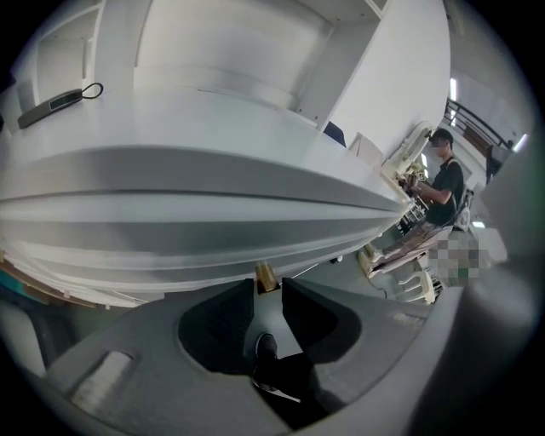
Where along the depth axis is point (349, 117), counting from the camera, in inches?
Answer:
About 22.7 in from the camera.
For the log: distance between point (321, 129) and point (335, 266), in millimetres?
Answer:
I'd say 1022 mm.
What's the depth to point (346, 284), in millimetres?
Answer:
899 mm.
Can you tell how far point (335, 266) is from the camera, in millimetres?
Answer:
The camera is 985 mm from point (335, 266).
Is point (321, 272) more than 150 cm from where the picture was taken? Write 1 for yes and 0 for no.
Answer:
0
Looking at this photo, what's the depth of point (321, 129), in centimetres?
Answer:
It's roughly 38.9 cm from the lens.
